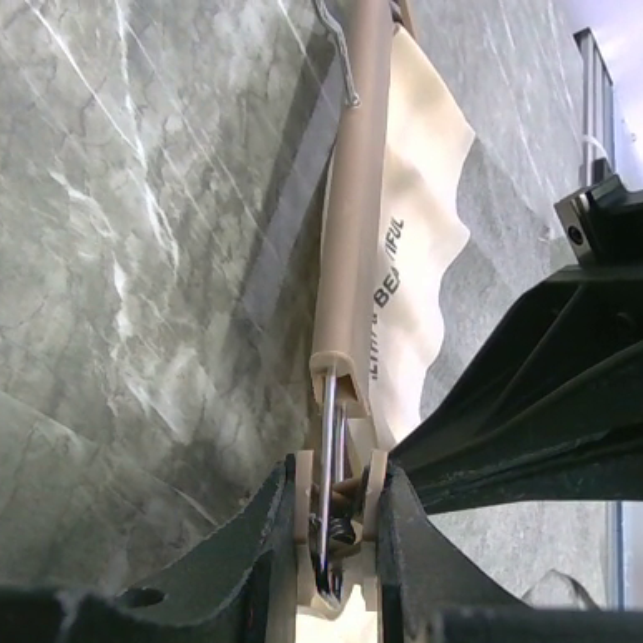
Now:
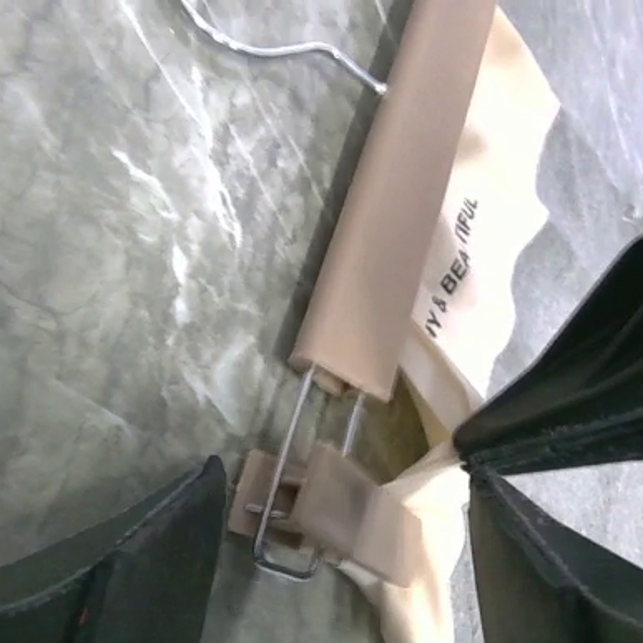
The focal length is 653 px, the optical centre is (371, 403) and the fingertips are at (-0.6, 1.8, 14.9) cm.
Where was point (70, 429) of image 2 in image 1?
[19, 439]
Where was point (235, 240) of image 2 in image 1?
[173, 257]
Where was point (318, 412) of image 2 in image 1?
[258, 420]
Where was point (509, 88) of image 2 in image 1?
[425, 121]
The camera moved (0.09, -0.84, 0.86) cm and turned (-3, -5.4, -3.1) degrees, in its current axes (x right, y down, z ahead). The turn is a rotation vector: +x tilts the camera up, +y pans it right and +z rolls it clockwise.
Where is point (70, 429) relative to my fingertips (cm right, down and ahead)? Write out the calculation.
Same point in image 1: (19, 439)
Lens distortion: small
Corrected for the turn = (19, 439) rotated by (3, 5.4, 3.1) degrees = (95, 387)
Parallax in y = 387 − 429 = -42 px
Pixels from centre = 387 − 403 = -16 px
Depth = (focal length × move down − pixels from centre × move ahead) ÷ parallax = (653 × (-0.84) − (-16) × 0.86) ÷ (-42) = (-548.52 − (-13.76)) ÷ (-42) = -534.76 ÷ (-42) = 12.7 cm
Right of the camera = (x − centre x) × depth ÷ focal length = (70 − 371) × 12.7 ÷ 653 = -5.9 cm
Down from the camera = (y − centre y) × depth ÷ focal length = (429 − 403) × 12.7 ÷ 653 = 0.5 cm
Offset = (right, down, depth) − fingertips = (-5.9, 0.5, 12.7) − (-0.6, 1.8, 14.9) = (-5.3, -1.3, -2.2) cm
Between the fingers? no
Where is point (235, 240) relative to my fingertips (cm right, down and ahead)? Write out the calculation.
Same point in image 1: (173, 257)
Lens distortion: small
Corrected for the turn = (173, 257) rotated by (3, 5.4, 3.1) degrees = (245, 216)
Parallax in y = 216 − 240 = -24 px
Pixels from centre = 216 − 403 = -187 px
Depth = (focal length × move down − pixels from centre × move ahead) ÷ parallax = (653 × (-0.84) − (-187) × 0.86) ÷ (-24) = (-548.52 − (-160.82)) ÷ (-24) = -387.7 ÷ (-24) = 16.2 cm
Right of the camera = (x − centre x) × depth ÷ focal length = (235 − 371) × 16.2 ÷ 653 = -3.4 cm
Down from the camera = (y − centre y) × depth ÷ focal length = (240 − 403) × 16.2 ÷ 653 = -4.0 cm
Offset = (right, down, depth) − fingertips = (-3.4, -4.0, 16.2) − (-0.6, 1.8, 14.9) = (-2.8, -5.8, 1.3) cm
Between the fingers? no
